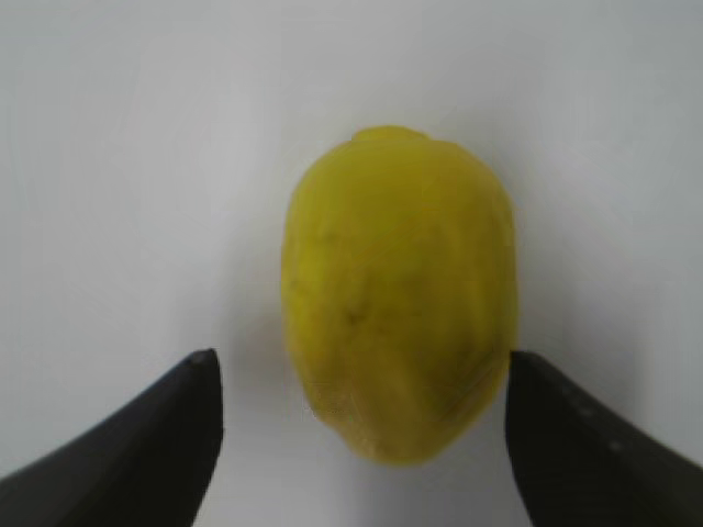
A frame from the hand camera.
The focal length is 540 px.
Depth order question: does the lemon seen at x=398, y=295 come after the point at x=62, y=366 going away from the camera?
No.

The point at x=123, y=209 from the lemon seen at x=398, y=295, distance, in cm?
10.9 cm.

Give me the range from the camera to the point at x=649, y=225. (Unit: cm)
16.5 cm.

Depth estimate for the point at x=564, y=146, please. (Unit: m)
0.164 m.

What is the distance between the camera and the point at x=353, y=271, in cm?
10.1 cm.

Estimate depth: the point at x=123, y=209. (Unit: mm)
171 mm.

